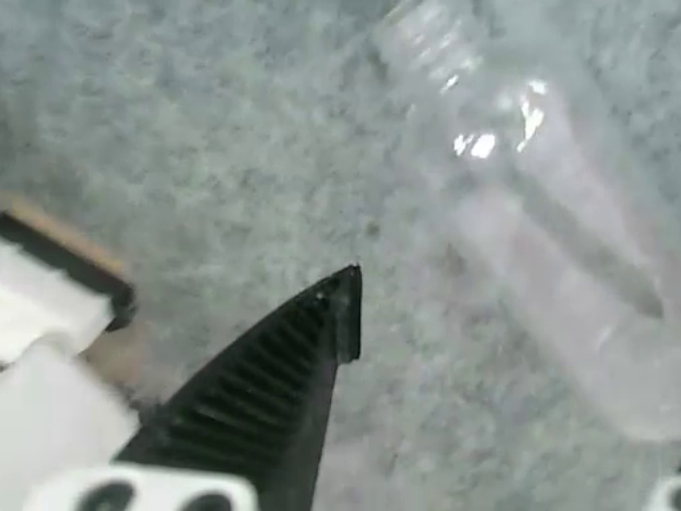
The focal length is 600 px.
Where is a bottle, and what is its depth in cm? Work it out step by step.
Location: (528, 170)
Edges: (471, 263), (636, 163)
Apparent size = √((636 - 471)² + (263 - 163)²) = 193 px
Real size ≈ 5.2 cm
Depth = focal length × real size / apparent size = 600 × 5.2 / 193 = 16.2 cm
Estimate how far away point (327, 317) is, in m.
0.116
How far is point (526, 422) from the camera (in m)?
0.195
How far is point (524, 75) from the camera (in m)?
0.145
